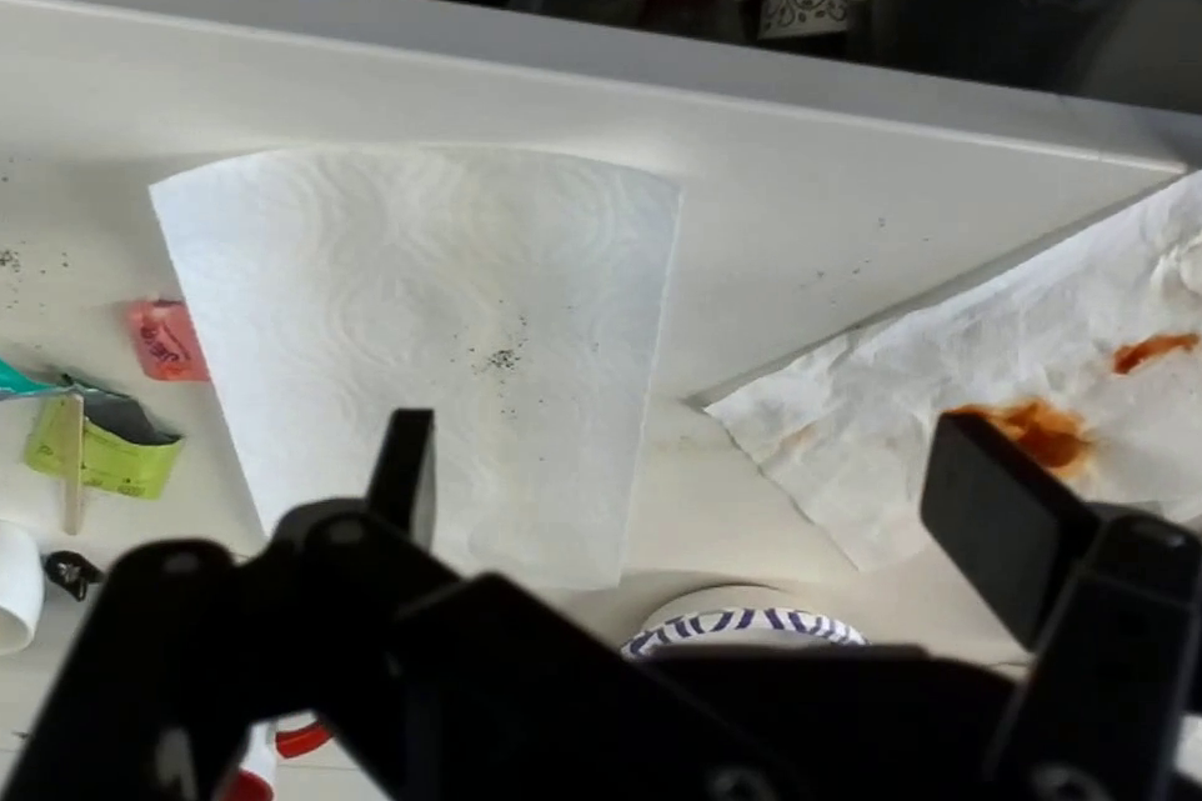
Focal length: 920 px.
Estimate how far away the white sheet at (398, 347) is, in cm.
35.0
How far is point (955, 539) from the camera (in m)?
0.15
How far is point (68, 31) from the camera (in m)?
0.27
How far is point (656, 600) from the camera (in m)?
0.51
